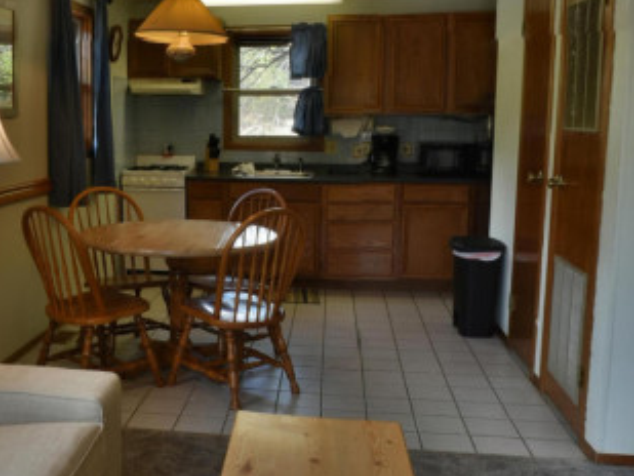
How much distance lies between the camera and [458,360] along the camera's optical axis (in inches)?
137

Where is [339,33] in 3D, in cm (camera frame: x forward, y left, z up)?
(446, -16, 168)

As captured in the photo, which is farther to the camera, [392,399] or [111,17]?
[111,17]

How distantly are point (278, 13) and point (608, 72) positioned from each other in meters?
2.98

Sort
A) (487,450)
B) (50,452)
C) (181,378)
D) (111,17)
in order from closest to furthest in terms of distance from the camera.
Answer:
(50,452) → (487,450) → (181,378) → (111,17)

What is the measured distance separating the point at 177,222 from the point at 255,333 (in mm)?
807

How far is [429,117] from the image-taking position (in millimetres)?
4869

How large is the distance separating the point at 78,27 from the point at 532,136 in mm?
3055

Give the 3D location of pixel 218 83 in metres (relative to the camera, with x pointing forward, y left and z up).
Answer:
(4.74, 0.88, 1.37)

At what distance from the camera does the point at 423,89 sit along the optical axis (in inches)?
179

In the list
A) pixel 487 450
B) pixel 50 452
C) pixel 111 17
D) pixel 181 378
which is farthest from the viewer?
pixel 111 17

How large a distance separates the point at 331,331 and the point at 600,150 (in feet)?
6.55

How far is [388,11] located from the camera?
15.0 feet

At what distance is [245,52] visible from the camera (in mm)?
4725

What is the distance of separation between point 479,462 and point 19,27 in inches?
120

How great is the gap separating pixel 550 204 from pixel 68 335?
2.79m

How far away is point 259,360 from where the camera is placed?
3099 mm

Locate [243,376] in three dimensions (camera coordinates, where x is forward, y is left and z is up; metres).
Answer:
(3.15, 0.42, -0.67)

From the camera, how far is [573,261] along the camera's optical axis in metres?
2.72

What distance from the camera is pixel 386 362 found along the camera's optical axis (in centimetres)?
339

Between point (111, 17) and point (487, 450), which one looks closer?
point (487, 450)

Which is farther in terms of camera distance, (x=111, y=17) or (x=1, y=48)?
(x=111, y=17)

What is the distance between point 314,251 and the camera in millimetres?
4510
